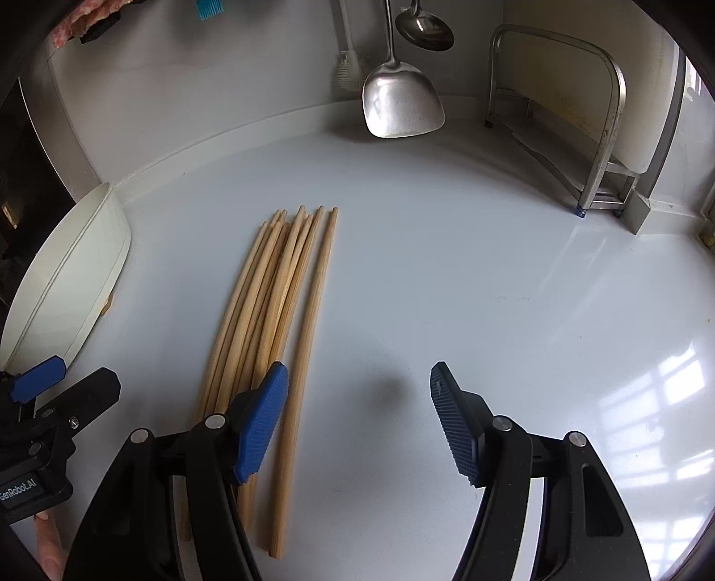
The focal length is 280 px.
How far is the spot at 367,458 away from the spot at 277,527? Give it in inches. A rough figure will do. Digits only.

2

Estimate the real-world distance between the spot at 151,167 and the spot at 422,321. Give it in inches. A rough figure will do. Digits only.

19

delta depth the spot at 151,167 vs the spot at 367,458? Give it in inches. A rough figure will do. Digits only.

8

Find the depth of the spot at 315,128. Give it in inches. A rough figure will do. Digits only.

13

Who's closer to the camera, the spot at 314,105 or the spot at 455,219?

spot at 455,219

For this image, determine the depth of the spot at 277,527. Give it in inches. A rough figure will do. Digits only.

4

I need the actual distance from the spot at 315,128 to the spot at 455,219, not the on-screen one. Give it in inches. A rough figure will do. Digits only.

10

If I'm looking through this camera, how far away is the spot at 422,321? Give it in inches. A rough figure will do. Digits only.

6

